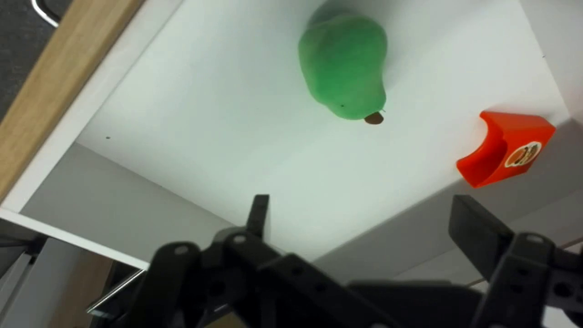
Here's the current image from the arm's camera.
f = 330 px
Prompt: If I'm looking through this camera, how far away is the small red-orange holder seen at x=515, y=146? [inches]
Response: 12.4

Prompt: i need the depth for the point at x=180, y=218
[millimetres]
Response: 379

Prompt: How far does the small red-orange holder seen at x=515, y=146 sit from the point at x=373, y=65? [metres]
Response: 0.184

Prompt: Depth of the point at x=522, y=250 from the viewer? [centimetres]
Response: 10.9

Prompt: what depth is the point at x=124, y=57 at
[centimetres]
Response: 17.7

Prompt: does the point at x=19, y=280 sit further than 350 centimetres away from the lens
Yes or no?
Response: No

